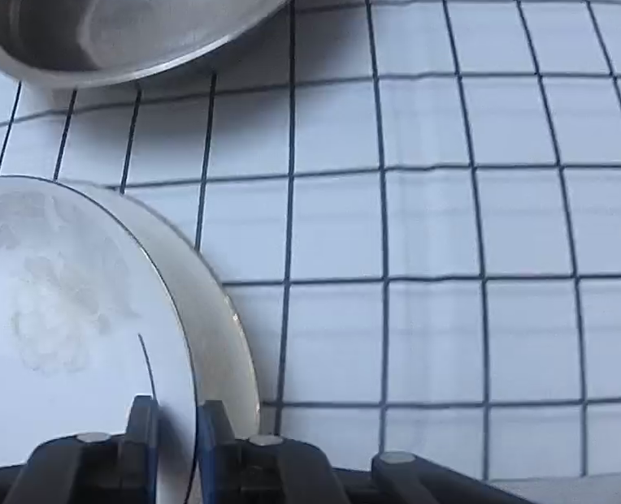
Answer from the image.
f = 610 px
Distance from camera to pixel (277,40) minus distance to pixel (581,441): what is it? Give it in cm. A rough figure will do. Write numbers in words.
eight centimetres
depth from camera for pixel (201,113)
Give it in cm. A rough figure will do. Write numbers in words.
twenty-seven centimetres
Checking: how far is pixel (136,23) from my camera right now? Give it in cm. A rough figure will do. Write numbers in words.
thirty centimetres
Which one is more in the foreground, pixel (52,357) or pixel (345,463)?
pixel (52,357)
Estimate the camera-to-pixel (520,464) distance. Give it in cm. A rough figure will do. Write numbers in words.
twenty centimetres
